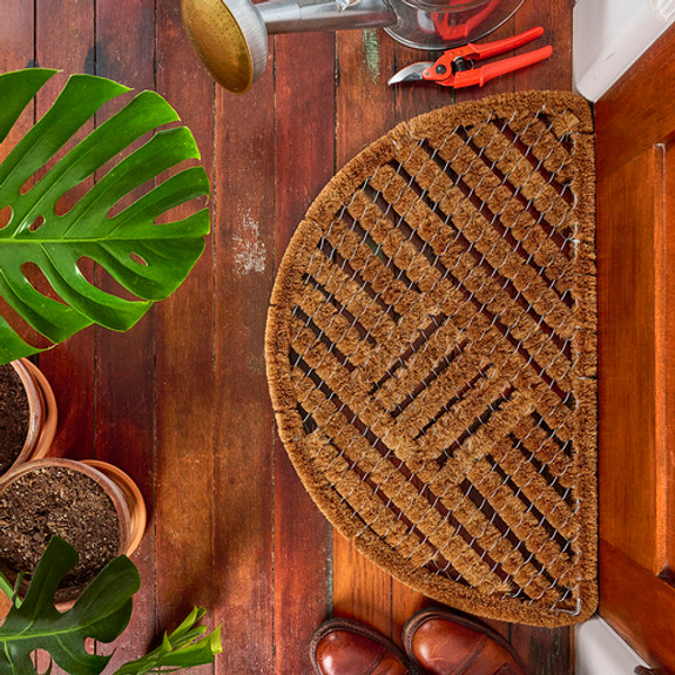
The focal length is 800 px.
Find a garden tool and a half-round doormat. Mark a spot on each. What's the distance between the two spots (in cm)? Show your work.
Garden tool: at (466, 67), depth ≈ 98.6 cm
Half-round doormat: at (454, 355), depth ≈ 100.6 cm
Offset across the image ≈ 35.4 cm
Depth offset = 100.6 − 98.6 = 2.0 cm
Distance = √(offset across the image² + depth offset²) = √(35.4² + 2.0²) = 35.5 cm
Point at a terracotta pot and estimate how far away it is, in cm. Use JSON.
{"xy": [36, 412], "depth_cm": 92.2}
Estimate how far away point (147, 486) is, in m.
1.015
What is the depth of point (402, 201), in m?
0.996
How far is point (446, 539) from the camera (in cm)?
99.4
